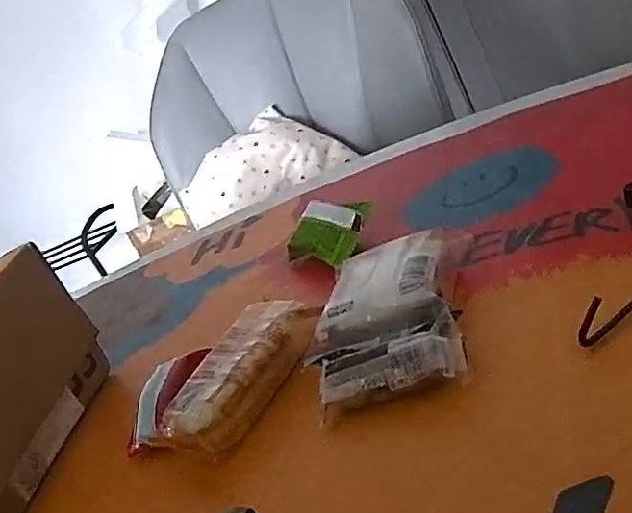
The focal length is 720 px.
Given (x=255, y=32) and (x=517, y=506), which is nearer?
(x=517, y=506)

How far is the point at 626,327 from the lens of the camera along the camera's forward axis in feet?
0.826

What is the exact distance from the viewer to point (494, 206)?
0.391 meters

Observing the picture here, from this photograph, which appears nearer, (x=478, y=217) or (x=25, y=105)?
(x=478, y=217)

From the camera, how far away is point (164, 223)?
6.738ft

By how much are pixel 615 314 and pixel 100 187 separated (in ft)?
7.660

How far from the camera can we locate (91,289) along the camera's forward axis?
0.660 metres

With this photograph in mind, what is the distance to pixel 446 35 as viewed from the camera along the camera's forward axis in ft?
6.355

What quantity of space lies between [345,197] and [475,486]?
1.050ft

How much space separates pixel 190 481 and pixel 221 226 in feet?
1.066

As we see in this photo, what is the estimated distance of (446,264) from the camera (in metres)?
0.327

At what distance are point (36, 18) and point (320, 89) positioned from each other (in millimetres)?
1468

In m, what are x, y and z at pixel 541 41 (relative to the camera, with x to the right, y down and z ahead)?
(0.606, -0.618, 1.890)

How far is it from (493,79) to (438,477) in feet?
6.197

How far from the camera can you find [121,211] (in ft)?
6.857

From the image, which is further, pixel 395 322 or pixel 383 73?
pixel 383 73

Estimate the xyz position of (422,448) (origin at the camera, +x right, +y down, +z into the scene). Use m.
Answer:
(0.038, 0.070, 0.255)

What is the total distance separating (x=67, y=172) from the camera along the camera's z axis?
240.8cm

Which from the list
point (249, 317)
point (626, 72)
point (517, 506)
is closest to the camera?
point (517, 506)

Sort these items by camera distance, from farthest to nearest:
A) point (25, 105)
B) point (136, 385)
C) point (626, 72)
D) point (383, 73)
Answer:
point (25, 105) → point (383, 73) → point (626, 72) → point (136, 385)

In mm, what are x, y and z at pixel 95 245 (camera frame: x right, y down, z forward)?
(-685, -46, 2155)

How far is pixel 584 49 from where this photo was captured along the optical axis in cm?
186.8

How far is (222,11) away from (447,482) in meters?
1.085
